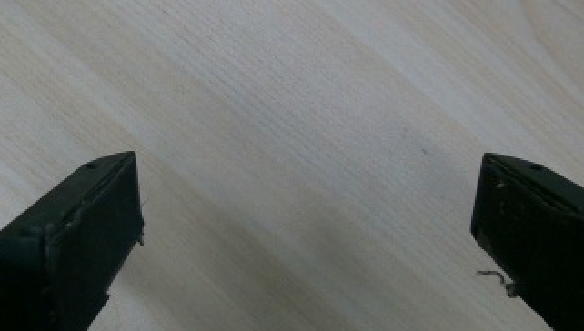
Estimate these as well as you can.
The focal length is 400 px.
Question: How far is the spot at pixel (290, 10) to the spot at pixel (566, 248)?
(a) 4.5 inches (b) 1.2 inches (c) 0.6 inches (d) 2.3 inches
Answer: a

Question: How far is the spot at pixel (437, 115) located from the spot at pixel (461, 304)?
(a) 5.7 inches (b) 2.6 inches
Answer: b

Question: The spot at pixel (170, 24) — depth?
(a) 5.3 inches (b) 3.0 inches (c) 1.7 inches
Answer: a

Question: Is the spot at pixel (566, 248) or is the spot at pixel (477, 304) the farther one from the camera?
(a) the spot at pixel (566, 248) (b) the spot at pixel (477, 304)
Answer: b

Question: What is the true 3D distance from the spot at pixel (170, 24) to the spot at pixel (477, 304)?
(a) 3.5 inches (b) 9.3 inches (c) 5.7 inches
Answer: c

